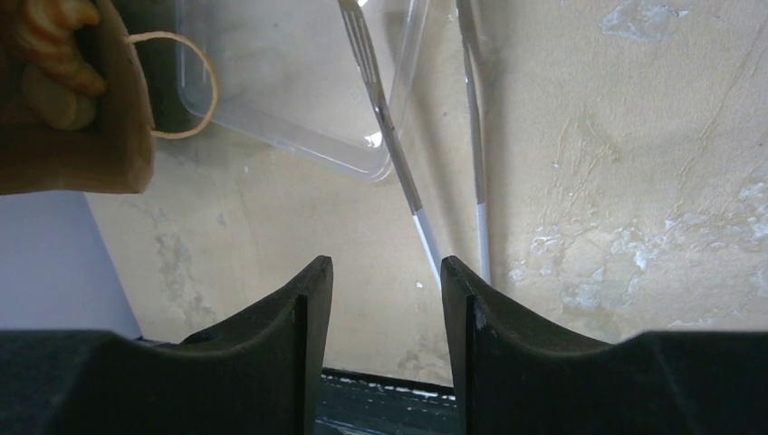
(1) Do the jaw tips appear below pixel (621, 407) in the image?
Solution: No.
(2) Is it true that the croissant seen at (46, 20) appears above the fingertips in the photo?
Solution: Yes.
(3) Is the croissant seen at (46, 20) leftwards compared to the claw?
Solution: Yes.
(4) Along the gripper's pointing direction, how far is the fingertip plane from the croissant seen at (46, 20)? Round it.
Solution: ~25 cm.
